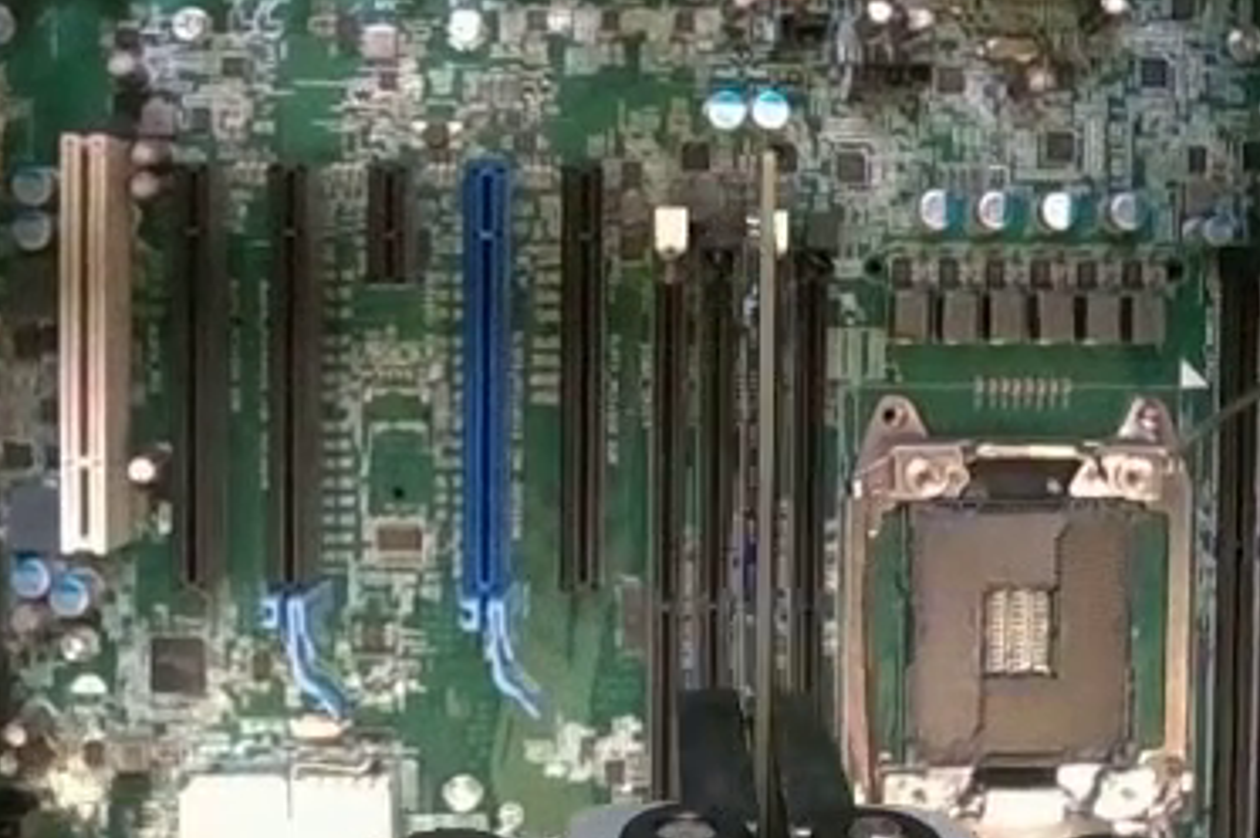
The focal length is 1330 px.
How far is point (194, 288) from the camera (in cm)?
27.7
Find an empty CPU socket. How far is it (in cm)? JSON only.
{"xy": [1015, 620], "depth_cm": 29.0}
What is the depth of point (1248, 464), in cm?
29.1
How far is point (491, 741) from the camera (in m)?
0.288
